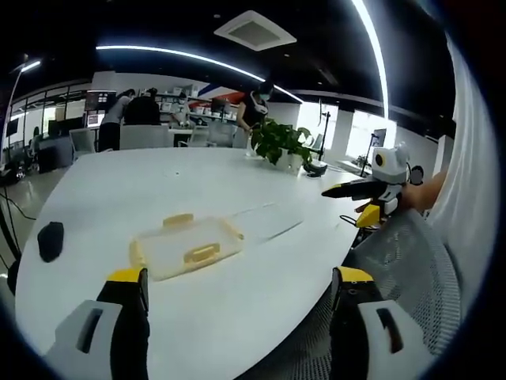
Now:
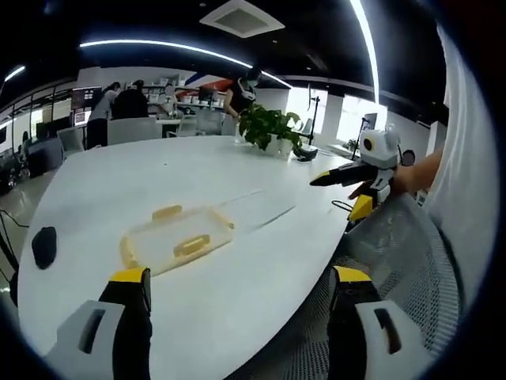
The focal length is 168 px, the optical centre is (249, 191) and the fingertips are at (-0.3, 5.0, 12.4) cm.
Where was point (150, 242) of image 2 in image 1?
[160, 247]
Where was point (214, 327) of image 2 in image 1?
[219, 334]
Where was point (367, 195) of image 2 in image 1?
[374, 205]
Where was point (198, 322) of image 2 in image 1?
[203, 328]
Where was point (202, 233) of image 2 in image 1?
[213, 241]
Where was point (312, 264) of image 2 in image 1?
[318, 276]
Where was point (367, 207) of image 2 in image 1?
[374, 215]
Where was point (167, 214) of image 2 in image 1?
[178, 222]
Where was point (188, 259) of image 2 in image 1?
[198, 266]
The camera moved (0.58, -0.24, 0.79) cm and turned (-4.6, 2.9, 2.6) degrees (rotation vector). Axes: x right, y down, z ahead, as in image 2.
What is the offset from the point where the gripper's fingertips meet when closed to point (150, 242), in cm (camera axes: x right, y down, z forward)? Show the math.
Match in image 1: (160, 247)
Lens distortion: too large to triangulate
Estimated depth: about 23.6 cm
Right of the camera: about -16.4 cm
Down from the camera: about 8.4 cm
Offset = (right, down, depth) - fingertips = (-16.4, 8.4, 23.6) - (-0.3, 5.0, 12.4) = (-16.1, 3.4, 11.2) cm
Between the fingers? no
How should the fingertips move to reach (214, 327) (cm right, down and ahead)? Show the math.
Match in image 1: (219, 334)
Lens distortion: too large to triangulate
Estimated depth: about 13.9 cm
Right of the camera: about -3.8 cm
Down from the camera: about 15.2 cm
Offset = (right, down, depth) - fingertips = (-3.8, 15.2, 13.9) - (-0.3, 5.0, 12.4) = (-3.5, 10.2, 1.5) cm
Between the fingers? no
